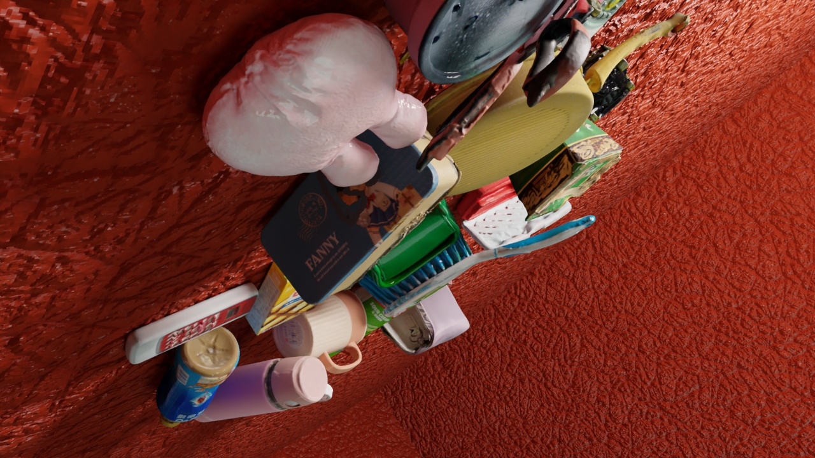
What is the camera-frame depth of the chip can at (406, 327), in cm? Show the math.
Edges: (366, 322), (467, 321)
Real span across the line of sight ≈ 15.4 cm
Span in the image = √((467 - 366)² + (322 - 321)²) = 101 px
Focal length ≈ 580 px
Distance = focal length · real span / span in the image = 580 · 15.4 / 101 = 88.4 cm
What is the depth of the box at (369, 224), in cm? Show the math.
Edges: (283, 275), (429, 137)
Real span across the line of sight ≈ 17.0 cm
Span in the image = √((429 - 283)² + (275 - 137)²) = 201 px
Distance = focal length · real span / span in the image = 580 · 17.0 / 201 = 49.1 cm
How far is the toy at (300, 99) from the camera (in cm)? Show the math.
Edges: (203, 110), (426, 112)
Real span across the line of sight ≈ 14.0 cm
Span in the image = √((426 - 203)² + (112 - 110)²) = 223 px
Distance = focal length · real span / span in the image = 580 · 14.0 / 223 = 36.4 cm
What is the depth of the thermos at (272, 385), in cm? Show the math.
Edges: (194, 419), (333, 391)
Real span across the line of sight ≈ 18.4 cm
Span in the image = √((333 - 194)² + (419 - 391)²) = 142 px
Distance = focal length · real span / span in the image = 580 · 18.4 / 142 = 75.2 cm
